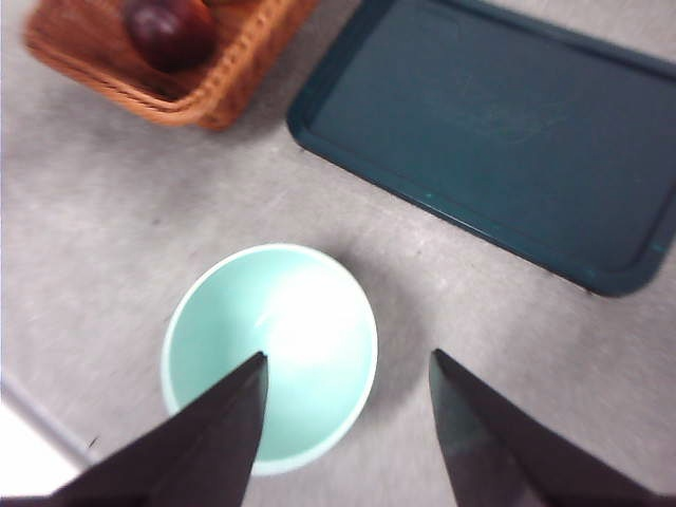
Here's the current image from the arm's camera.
Is the dark tray at (526, 129) horizontally offset to the right of the gripper? Return JSON. Answer: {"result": true}
Which vertical direction in the image leads the gripper away from the dark tray at (526, 129)? Return JSON. Answer: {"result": "down"}
Which side of the image would the basket at (76, 36) move toward on its way to the bowl at (285, 301), the left or the right? Return JSON. Answer: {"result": "right"}
